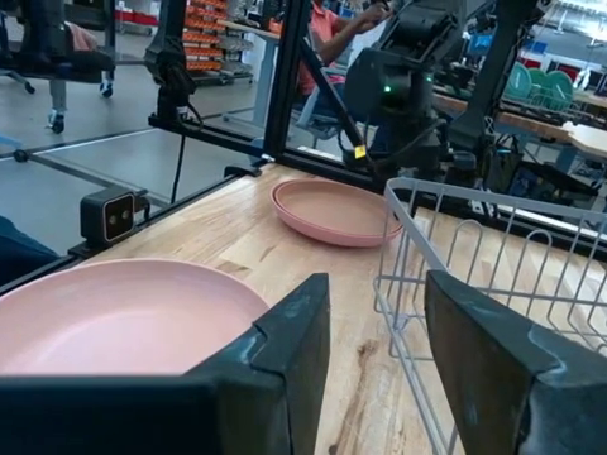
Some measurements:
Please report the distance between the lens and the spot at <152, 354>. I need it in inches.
11.8
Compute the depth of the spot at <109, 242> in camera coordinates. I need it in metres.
0.431
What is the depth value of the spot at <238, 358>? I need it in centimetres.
6.3
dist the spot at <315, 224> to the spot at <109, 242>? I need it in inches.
8.9
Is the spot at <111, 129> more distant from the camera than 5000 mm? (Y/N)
N
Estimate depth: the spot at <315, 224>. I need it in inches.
20.0
